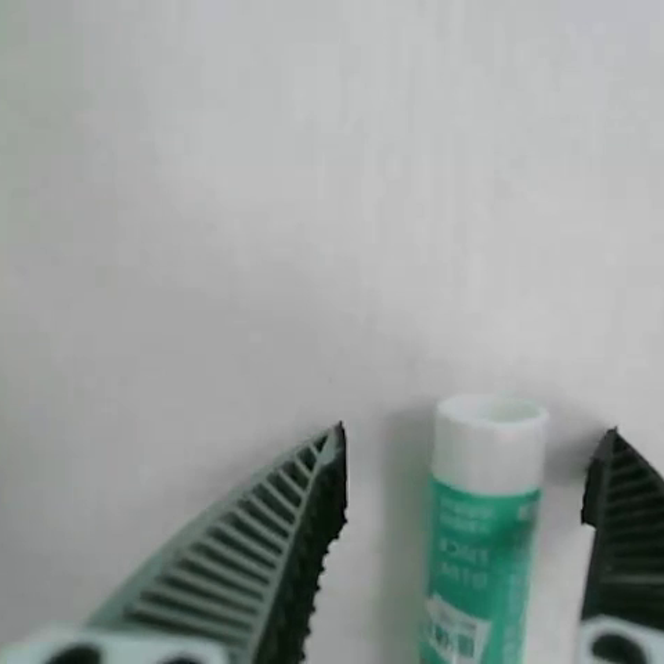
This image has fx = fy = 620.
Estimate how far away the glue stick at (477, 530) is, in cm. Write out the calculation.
True span ≈ 2.0 cm
Edges: (429, 527), (533, 534)
Span in the image = sqrt((533 - 429)^2 + (534 - 527)^2) = 104 px
Distance = focal length * true span / span in the image = 620 * 2.0 / 104 = 11.9 cm
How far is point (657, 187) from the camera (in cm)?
12.0
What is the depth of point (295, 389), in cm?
13.7
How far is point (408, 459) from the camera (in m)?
0.14
